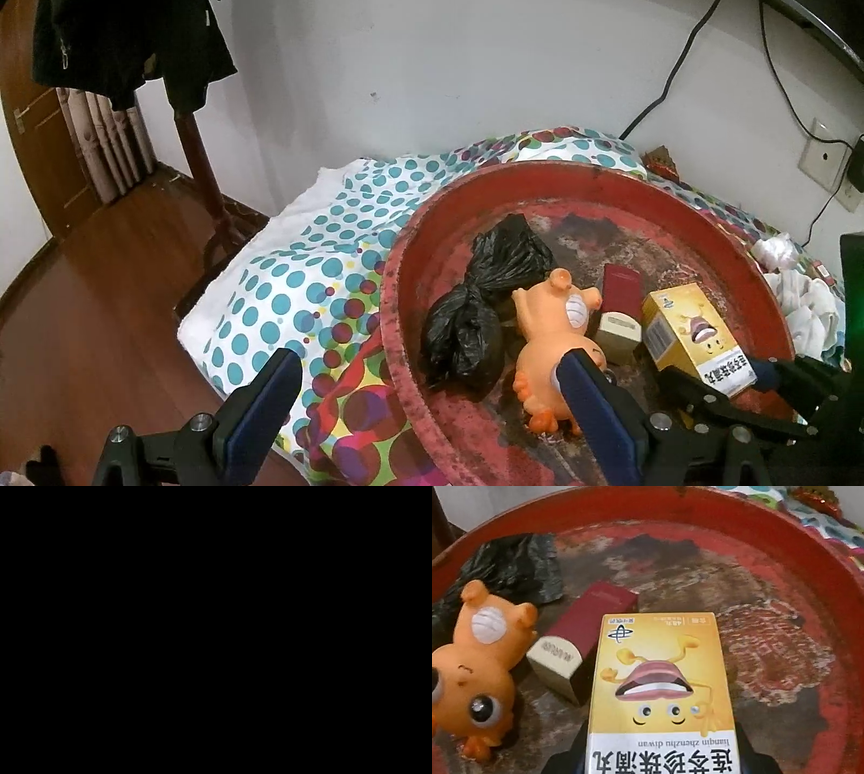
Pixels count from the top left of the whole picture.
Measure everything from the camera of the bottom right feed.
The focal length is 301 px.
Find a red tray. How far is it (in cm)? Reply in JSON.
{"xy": [861, 583], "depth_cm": 16.1}
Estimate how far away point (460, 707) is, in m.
0.111
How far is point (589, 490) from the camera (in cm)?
23.5
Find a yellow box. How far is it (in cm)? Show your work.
Pixel: (661, 700)
Opposite edges: (589, 716), (732, 713)
Apparent span = √((732 − 589)² + (716 − 713)²) = 143 px
Actual span ≈ 5.0 cm
Depth = focal length × actual span / apparent span = 301 × 5.0 / 143 = 10.5 cm
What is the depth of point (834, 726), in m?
0.143
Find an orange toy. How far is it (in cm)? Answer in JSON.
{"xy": [470, 686], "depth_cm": 11.3}
